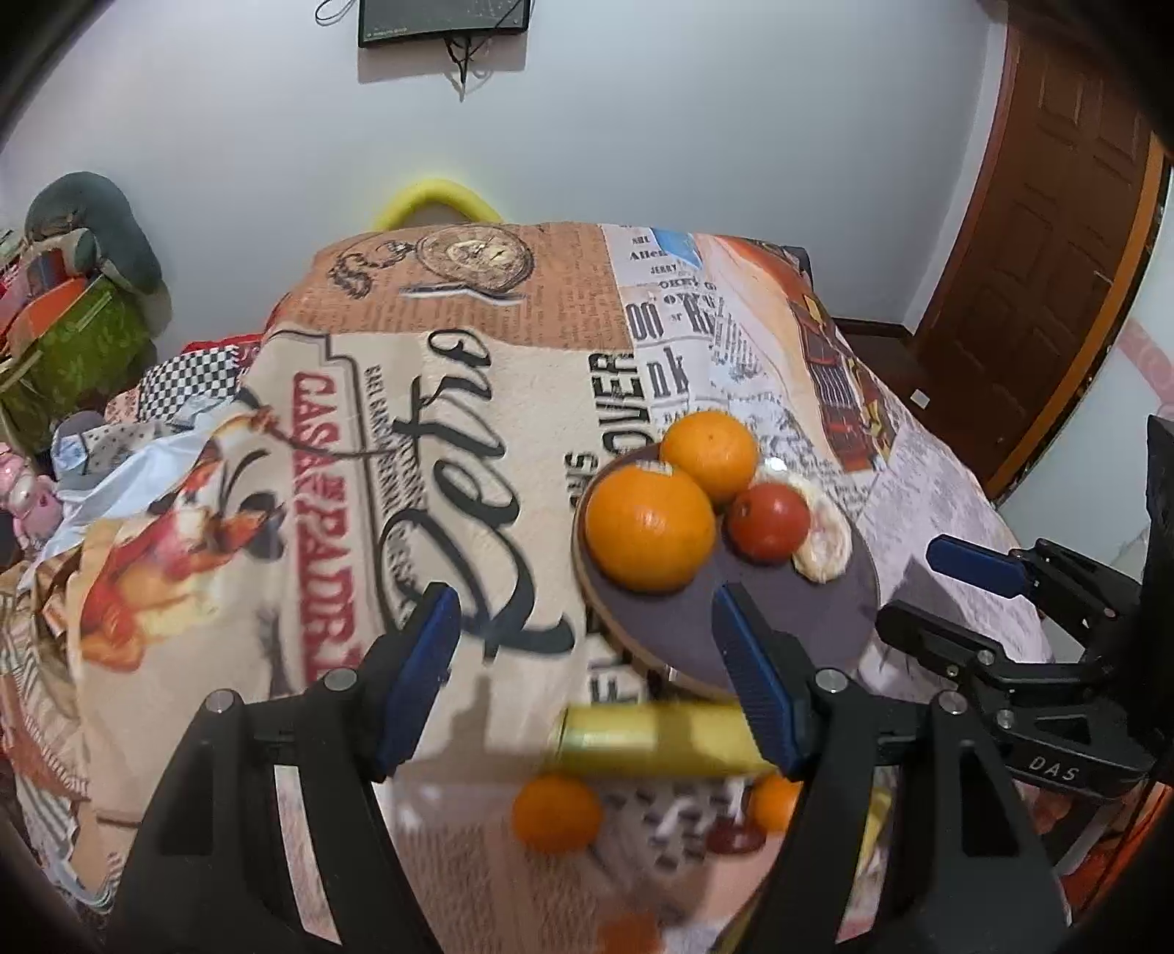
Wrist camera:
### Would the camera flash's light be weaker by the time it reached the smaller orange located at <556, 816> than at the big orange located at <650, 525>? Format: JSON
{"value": "no"}

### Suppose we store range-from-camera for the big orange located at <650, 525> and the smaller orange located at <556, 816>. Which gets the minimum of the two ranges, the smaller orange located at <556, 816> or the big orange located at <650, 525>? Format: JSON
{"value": "the smaller orange"}

